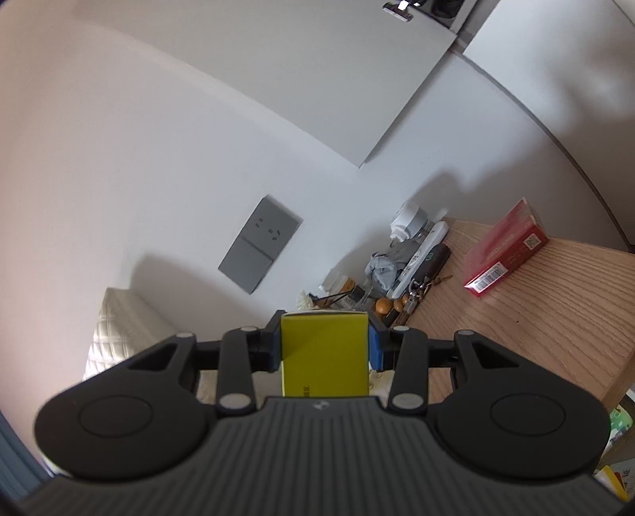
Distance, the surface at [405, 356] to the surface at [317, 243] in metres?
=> Looks like 0.456 m.
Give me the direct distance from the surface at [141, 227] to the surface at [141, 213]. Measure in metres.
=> ~0.031 m
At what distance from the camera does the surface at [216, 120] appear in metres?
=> Around 0.520 m.
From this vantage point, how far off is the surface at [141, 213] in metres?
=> Maybe 0.565 m.
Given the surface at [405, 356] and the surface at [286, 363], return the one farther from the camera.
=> The surface at [286, 363] is more distant.
